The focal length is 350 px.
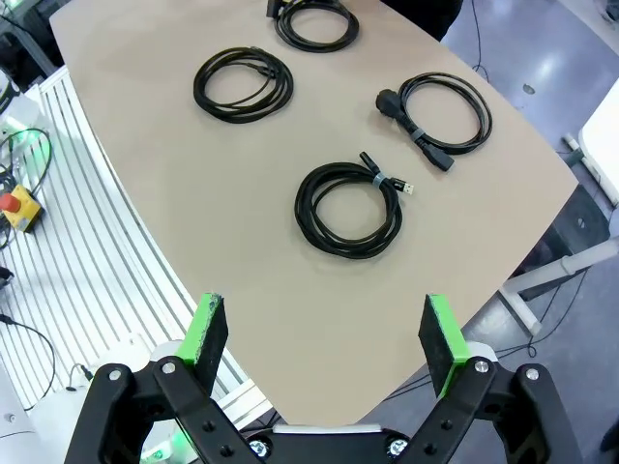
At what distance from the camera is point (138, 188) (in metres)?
0.475

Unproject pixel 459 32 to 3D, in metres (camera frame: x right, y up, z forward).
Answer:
(0.910, 1.263, 1.717)

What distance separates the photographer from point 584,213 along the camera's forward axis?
953 millimetres

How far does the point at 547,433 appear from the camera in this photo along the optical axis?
2.51 inches

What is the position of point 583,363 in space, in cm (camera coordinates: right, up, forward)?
(129.6, -58.8, 120.7)

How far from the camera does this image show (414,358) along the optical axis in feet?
1.330

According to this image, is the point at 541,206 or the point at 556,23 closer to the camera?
the point at 541,206

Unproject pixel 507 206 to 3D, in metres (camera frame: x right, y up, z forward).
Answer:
(0.293, 0.050, 0.460)

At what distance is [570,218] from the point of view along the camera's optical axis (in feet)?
3.112

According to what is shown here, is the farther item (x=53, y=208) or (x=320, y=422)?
(x=53, y=208)

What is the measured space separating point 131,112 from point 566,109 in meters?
2.190

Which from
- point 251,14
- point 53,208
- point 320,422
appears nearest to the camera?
point 320,422

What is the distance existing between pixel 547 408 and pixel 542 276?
119.0 centimetres

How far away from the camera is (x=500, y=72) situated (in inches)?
64.19

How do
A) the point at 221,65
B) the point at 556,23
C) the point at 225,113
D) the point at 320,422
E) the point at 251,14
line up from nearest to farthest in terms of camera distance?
the point at 320,422
the point at 225,113
the point at 221,65
the point at 251,14
the point at 556,23

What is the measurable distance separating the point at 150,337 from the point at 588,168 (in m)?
2.089

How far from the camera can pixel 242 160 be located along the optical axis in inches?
18.97

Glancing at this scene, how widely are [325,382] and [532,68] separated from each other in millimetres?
2211

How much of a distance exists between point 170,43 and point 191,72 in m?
0.110

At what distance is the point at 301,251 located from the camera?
44.5 centimetres

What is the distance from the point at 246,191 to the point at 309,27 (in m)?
0.348

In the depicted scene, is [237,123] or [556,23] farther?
[556,23]

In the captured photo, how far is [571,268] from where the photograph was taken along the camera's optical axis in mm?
838
